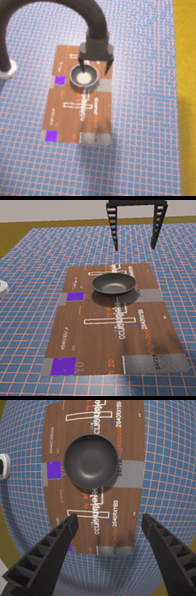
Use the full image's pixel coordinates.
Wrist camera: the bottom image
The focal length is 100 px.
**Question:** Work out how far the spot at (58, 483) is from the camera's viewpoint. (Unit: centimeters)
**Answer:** Around 25.5 centimeters.

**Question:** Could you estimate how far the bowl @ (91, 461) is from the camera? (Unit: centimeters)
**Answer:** Roughly 22.4 centimeters.

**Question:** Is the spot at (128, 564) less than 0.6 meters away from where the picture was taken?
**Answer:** yes

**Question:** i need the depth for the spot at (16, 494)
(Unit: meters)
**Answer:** About 0.288 meters.

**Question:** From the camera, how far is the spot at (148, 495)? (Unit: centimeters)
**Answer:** 23.5 centimeters or so.

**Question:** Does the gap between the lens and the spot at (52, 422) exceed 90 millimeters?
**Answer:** yes

